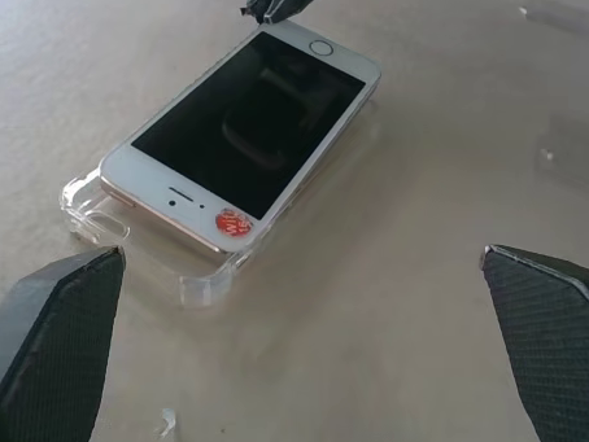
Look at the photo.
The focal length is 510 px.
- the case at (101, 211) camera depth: 15.5 centimetres.
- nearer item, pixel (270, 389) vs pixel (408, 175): Pixel (270, 389).
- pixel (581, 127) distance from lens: 24.2 centimetres.
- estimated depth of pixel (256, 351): 13.6 centimetres.
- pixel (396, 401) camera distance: 13.3 centimetres.
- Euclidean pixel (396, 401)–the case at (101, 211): 10.2 centimetres.
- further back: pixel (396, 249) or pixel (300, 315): Pixel (396, 249).
